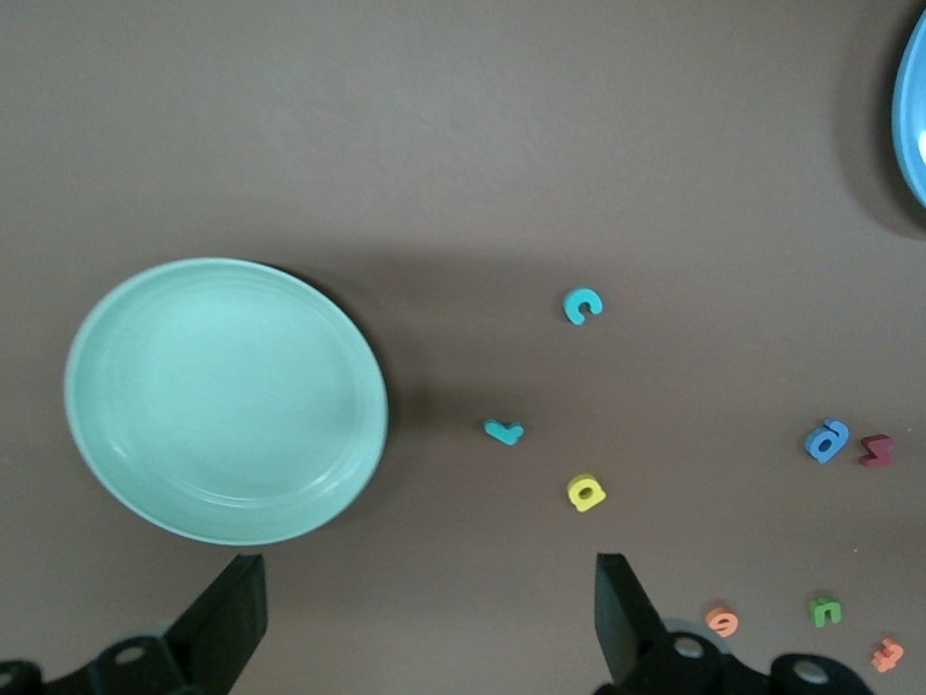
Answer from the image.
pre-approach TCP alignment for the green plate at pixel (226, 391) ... 15 centimeters to the left and 2 centimeters up
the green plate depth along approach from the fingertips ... 22 centimeters
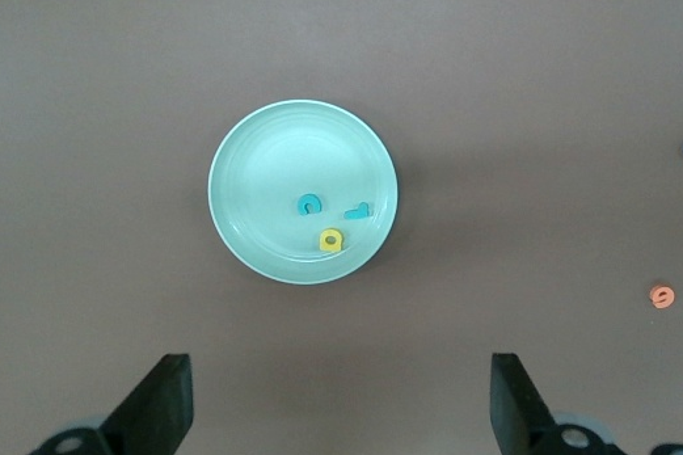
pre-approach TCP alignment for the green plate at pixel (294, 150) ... 8 centimeters to the left and 5 centimeters up
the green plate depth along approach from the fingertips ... 39 centimeters
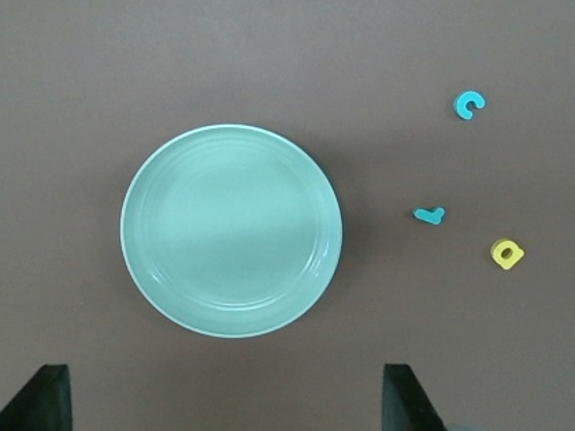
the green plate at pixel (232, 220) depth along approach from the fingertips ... 33 centimeters
